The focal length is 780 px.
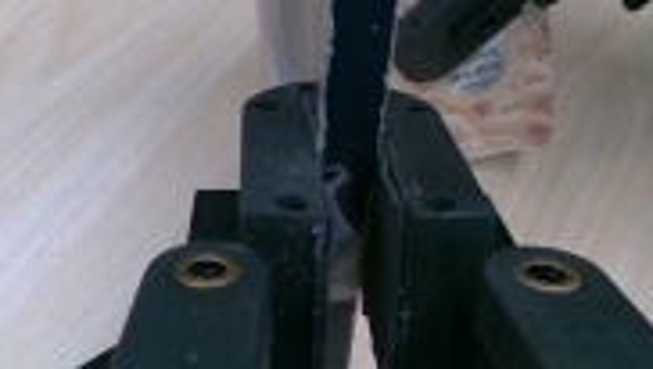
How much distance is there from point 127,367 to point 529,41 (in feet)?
0.721

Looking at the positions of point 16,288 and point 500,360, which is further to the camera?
point 16,288

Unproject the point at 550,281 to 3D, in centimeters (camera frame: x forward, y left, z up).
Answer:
(7.6, -2.1, -0.9)

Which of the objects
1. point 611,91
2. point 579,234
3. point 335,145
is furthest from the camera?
point 611,91

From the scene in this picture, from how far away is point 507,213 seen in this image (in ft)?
0.887

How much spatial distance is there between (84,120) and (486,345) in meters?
0.220

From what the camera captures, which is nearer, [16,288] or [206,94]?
[16,288]

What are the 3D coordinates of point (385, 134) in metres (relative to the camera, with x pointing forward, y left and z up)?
(0.095, -0.007, 0.006)

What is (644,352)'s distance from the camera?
0.066 meters

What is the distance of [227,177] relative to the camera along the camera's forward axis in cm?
26.2

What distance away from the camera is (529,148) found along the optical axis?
0.289m

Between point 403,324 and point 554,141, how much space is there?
226mm

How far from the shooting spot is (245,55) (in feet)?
0.978

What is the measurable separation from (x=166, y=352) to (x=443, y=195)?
0.034 meters

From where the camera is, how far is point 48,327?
0.220 meters

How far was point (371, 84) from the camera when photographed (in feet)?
0.271

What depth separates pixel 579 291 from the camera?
0.074 m

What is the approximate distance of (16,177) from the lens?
0.249 metres

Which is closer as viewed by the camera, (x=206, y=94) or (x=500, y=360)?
(x=500, y=360)

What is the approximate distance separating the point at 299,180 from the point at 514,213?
19.7cm

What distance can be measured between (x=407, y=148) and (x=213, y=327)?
0.036 m

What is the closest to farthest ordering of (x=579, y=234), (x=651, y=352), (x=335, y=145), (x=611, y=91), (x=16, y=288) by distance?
(x=651, y=352) → (x=335, y=145) → (x=16, y=288) → (x=579, y=234) → (x=611, y=91)

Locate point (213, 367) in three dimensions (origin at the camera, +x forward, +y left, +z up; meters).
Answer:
(0.063, 0.009, -0.014)
